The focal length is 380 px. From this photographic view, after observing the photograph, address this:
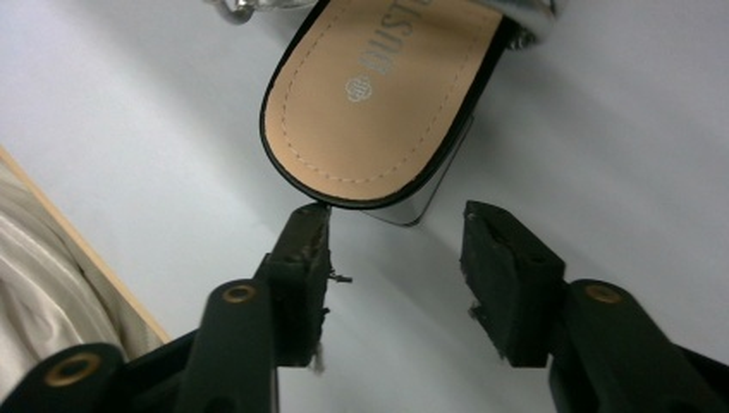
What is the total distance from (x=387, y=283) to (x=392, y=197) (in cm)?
4.6

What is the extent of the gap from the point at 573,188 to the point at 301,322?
0.381ft

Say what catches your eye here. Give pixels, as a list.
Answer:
- sandal [379, 95]

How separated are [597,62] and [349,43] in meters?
0.097

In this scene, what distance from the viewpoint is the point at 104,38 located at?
17.0 centimetres

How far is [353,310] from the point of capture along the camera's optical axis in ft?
0.476

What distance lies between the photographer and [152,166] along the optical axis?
16.1 cm

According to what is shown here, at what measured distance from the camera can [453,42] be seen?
0.395ft

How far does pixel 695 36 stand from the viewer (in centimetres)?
13.9

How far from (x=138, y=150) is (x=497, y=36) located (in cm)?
15.2

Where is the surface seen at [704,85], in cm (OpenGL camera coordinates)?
(12.6, 4.5, -13.7)

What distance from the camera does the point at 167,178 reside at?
0.160 metres

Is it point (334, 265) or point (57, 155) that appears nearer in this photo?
point (334, 265)

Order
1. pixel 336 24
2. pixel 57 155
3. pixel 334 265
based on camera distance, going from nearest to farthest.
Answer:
pixel 336 24 → pixel 334 265 → pixel 57 155

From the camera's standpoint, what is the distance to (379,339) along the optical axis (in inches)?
5.63

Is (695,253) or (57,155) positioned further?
(57,155)

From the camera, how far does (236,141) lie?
0.516ft

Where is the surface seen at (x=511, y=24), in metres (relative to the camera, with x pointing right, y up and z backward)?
(0.051, 0.063, -0.129)
